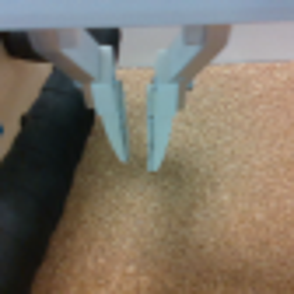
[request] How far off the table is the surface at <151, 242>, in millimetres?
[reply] about 0 mm
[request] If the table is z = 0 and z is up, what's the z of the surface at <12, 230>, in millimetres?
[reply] about 163 mm
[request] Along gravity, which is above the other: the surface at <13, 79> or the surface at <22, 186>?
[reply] the surface at <22, 186>
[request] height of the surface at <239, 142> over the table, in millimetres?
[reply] about 0 mm
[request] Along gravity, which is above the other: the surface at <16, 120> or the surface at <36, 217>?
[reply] the surface at <36, 217>
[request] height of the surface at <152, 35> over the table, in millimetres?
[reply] about 37 mm
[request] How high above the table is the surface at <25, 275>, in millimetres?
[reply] about 150 mm
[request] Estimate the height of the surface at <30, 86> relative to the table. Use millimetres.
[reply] about 114 mm
